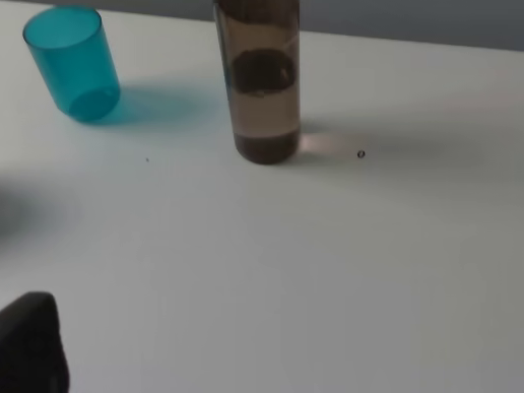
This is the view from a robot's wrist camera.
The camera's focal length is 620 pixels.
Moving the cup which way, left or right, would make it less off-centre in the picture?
right
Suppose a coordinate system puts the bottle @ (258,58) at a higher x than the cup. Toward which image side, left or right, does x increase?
right
